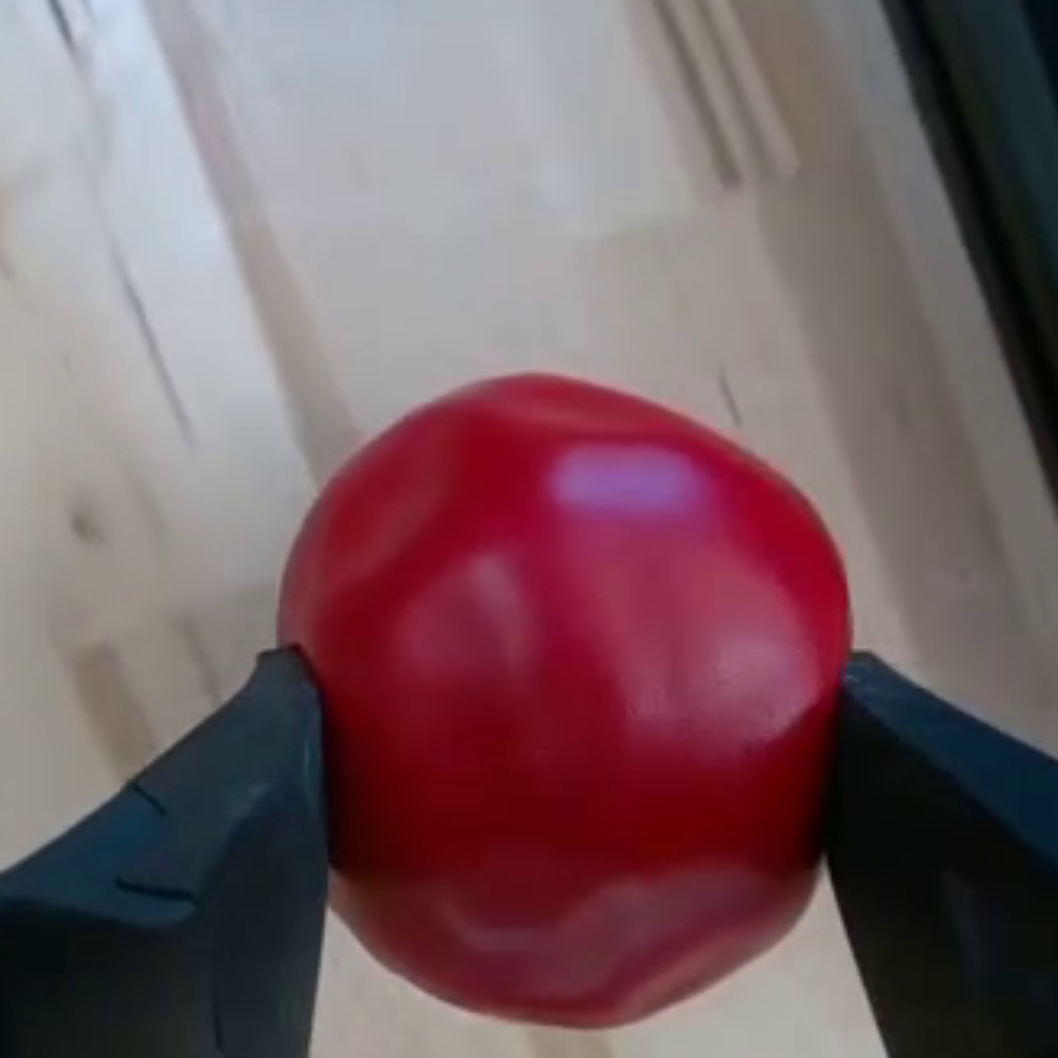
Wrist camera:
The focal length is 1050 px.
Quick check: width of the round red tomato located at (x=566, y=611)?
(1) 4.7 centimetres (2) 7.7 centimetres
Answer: (1)
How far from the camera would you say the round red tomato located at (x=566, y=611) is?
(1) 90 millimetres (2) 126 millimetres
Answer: (1)
